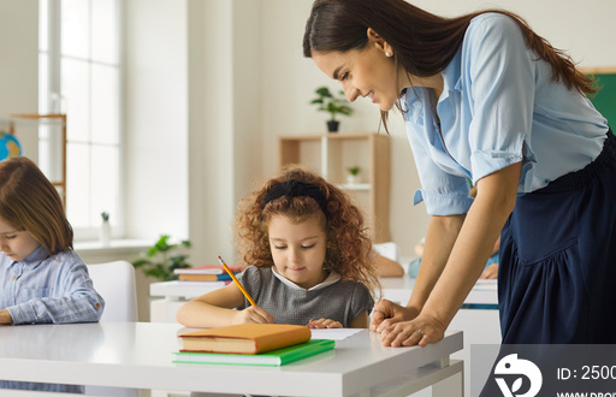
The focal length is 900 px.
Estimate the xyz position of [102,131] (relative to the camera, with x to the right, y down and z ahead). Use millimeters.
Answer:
(-1328, -432, 5788)

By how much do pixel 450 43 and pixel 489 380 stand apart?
1.77 feet

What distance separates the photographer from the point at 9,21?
4472mm

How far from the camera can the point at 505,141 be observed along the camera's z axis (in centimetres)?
129

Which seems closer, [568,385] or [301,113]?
[568,385]

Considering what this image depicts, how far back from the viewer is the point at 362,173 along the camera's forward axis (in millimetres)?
5935

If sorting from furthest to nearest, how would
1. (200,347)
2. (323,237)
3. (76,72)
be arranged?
1. (76,72)
2. (323,237)
3. (200,347)

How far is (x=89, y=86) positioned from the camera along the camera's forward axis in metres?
5.65

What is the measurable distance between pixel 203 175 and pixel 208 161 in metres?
0.09

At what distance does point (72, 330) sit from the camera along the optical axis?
163 centimetres

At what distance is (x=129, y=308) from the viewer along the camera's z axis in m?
2.07

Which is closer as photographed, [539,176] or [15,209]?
[539,176]

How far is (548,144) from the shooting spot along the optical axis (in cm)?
140

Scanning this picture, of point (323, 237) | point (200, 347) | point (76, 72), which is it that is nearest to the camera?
point (200, 347)

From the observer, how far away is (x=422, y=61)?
140 cm

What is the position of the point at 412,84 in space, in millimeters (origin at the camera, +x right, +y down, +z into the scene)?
(169, -185, 1469)

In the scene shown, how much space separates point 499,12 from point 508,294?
470mm

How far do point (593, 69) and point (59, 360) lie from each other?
479 cm

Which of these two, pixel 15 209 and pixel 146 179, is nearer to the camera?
pixel 15 209

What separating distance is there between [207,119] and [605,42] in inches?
101

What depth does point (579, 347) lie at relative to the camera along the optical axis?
138 cm

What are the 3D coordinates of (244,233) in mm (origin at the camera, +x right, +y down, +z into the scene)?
(-142, 80, 2019)

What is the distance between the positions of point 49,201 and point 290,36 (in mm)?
4429
